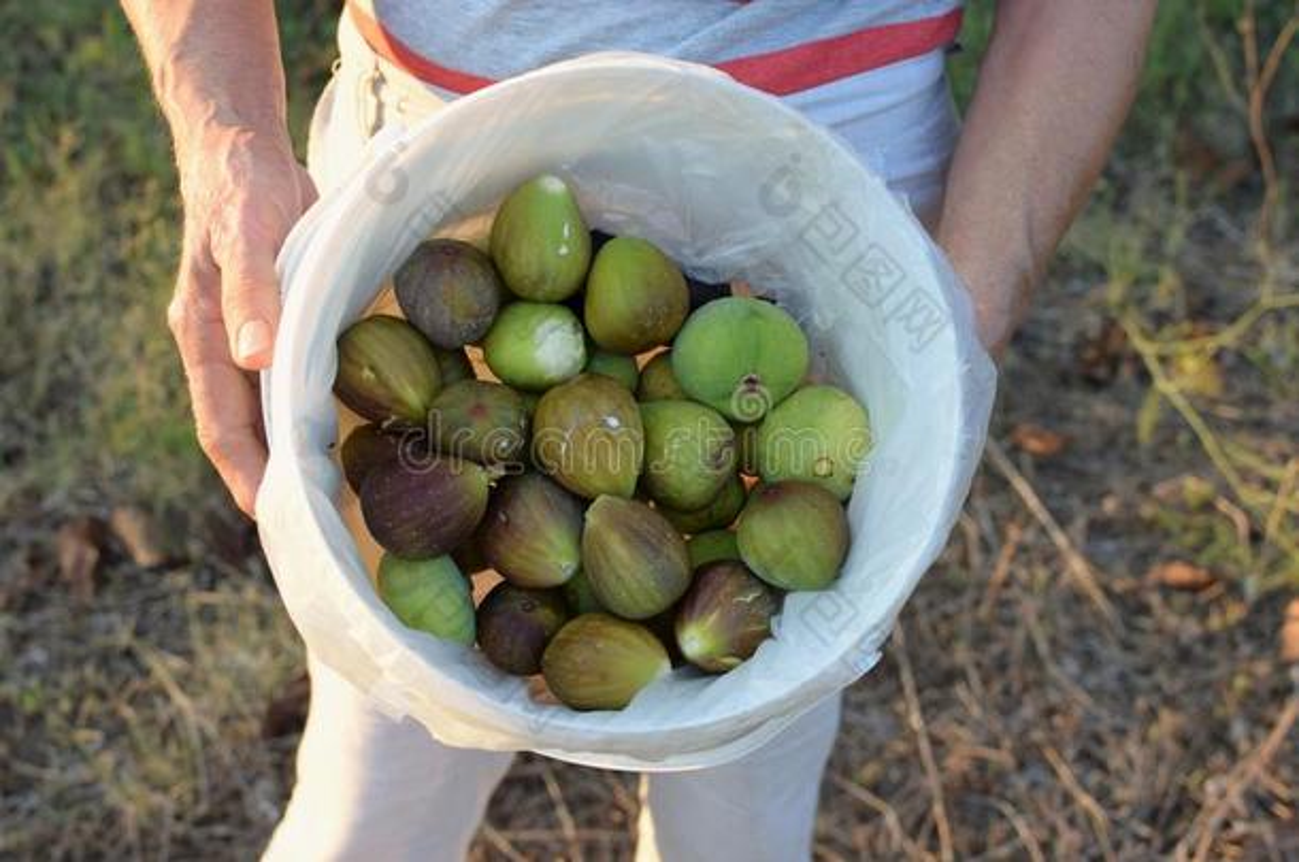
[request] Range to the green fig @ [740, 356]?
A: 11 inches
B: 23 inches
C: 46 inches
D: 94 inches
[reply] C
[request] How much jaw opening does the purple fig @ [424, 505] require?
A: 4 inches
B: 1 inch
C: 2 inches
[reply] C
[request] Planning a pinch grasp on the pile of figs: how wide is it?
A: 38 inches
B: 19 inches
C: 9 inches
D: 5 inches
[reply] C
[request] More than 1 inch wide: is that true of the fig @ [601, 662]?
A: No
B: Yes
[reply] B
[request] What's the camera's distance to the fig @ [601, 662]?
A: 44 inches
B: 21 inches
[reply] A
